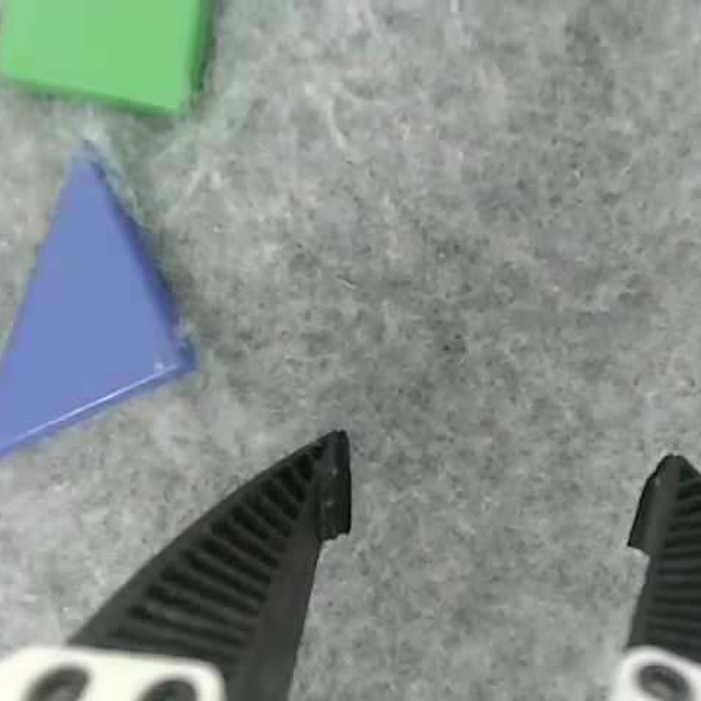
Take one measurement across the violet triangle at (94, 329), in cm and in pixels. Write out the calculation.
Real size ≈ 3.6 cm
Endpoints: (22, 303), (190, 365)
Size in pixels = √((190 - 22)² + (365 - 303)²) = 179 px
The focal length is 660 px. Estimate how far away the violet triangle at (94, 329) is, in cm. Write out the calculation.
Depth = focal length · real size / size in pixels = 660 · 3.6 / 179 = 13.3 cm
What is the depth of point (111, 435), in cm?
14.3
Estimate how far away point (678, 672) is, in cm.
7.3
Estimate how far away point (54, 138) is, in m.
0.139
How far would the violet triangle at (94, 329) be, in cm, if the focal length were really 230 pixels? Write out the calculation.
Depth = focal length · real size / size in pixels = 230 · 3.6 / 179 = 4.6 cm
